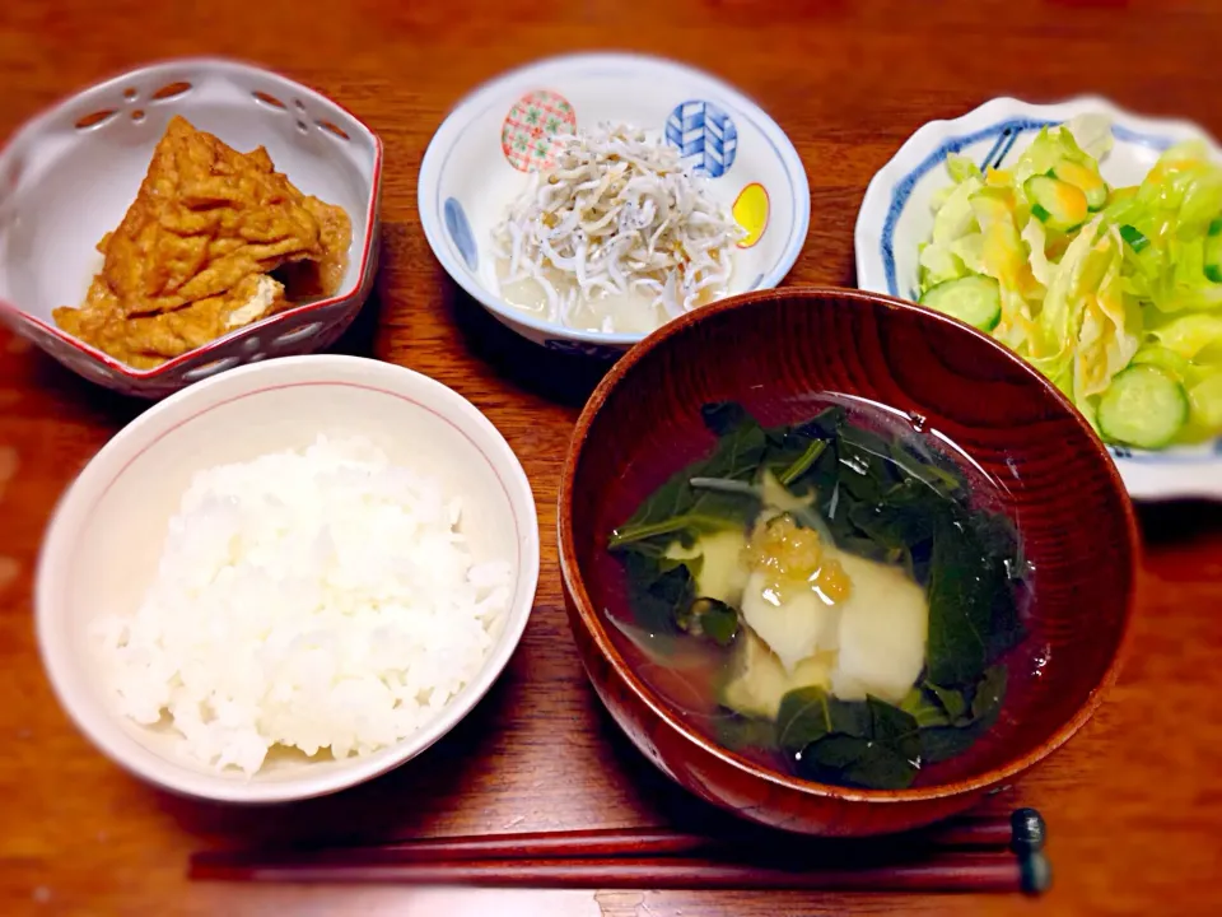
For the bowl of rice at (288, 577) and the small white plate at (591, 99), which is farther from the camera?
small white plate
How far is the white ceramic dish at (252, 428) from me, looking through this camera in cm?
31.7
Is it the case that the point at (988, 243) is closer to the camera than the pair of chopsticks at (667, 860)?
no
